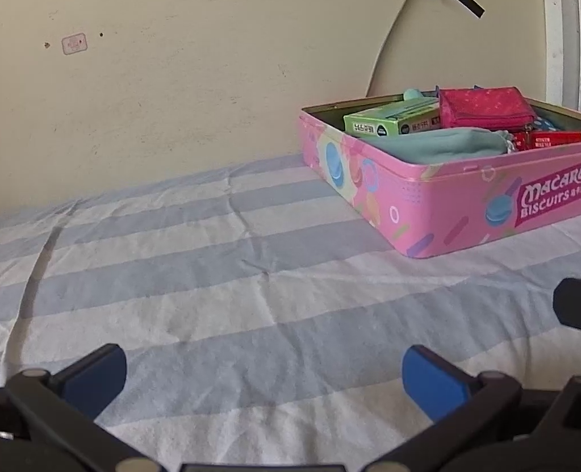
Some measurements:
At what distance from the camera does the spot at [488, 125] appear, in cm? about 37.5 centimeters
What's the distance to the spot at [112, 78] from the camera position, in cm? about 48.5 centimeters
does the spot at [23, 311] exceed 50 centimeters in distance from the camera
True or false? false
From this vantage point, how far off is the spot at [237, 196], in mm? about 449 millimeters
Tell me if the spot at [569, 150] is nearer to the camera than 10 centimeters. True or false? false
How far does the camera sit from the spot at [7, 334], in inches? about 10.4 inches
